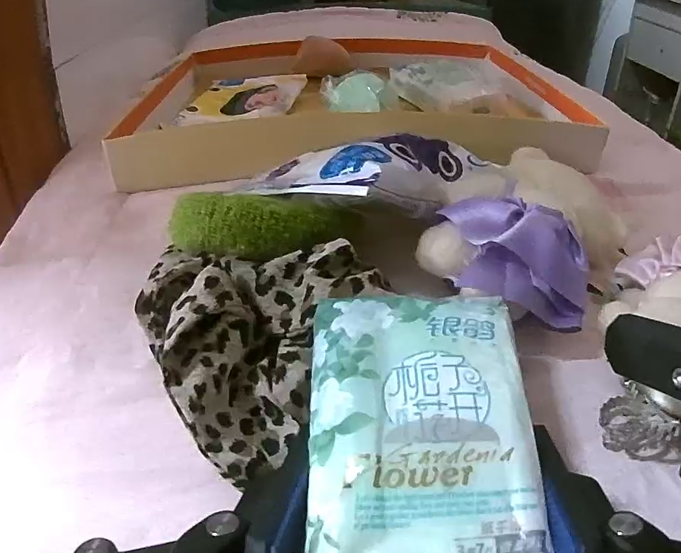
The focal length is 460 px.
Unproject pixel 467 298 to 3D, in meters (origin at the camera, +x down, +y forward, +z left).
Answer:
(0.006, 0.119, -0.034)

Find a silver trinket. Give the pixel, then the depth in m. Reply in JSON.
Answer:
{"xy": [644, 429], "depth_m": 0.107}

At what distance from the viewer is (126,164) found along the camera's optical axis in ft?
0.757

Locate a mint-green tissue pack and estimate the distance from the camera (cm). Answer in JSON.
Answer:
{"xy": [419, 445], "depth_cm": 8.8}

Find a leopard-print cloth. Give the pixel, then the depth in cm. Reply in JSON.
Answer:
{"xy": [230, 349], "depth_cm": 12.2}

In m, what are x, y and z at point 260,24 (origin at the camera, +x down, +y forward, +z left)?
(-0.437, 0.702, 0.156)

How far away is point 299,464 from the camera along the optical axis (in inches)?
3.71

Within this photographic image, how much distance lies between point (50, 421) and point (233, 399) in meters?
0.072

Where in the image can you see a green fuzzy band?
[253,223]

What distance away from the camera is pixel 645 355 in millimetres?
100

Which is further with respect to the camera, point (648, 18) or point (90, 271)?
point (648, 18)

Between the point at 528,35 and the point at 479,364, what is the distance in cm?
255.4

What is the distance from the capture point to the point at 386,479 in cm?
8.3

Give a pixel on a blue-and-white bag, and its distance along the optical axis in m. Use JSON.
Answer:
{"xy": [381, 171], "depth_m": 0.131}

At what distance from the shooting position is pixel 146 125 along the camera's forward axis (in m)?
0.286

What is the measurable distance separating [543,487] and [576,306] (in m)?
0.070

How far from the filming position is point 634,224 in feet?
0.687

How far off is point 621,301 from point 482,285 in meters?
0.073

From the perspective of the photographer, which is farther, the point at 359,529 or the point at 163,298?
the point at 163,298

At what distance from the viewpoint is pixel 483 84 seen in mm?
288

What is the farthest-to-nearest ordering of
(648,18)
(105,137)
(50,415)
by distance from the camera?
(648,18)
(105,137)
(50,415)

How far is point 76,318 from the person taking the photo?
0.162 m
